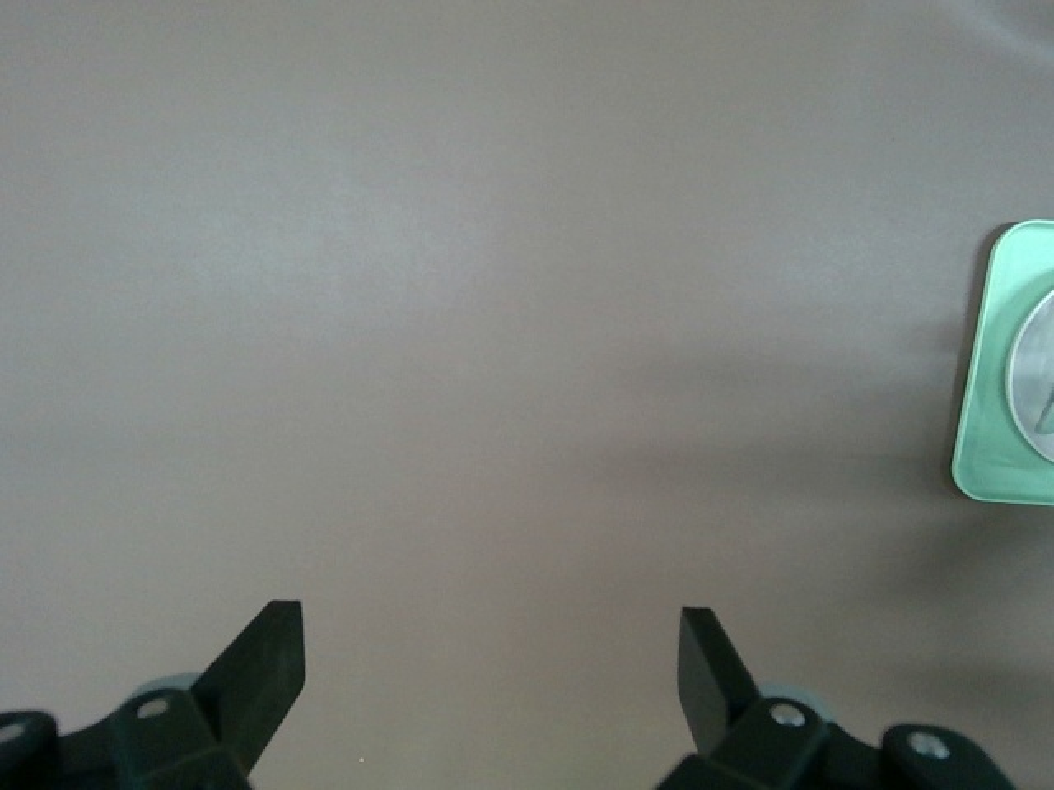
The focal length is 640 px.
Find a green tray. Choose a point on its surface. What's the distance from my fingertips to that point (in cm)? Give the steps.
Where the fingertips would meet: at (492, 643), depth ~ 16.4 cm
Green tray: at (997, 468), depth ~ 61.2 cm
Forward = object depth - fingertip depth = 61.2 - 16.4 = 44.8 cm
Right of the fingertips ~ 46.0 cm
Down from the fingertips ~ 0.2 cm
Total distance = sqrt(forward**2 + right**2 + down**2) = sqrt(44.8**2 + 46.0**2 + 0.2**2) = 64.2 cm
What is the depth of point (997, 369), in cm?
59.7
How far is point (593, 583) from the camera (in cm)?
63.8
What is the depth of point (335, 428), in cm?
61.6
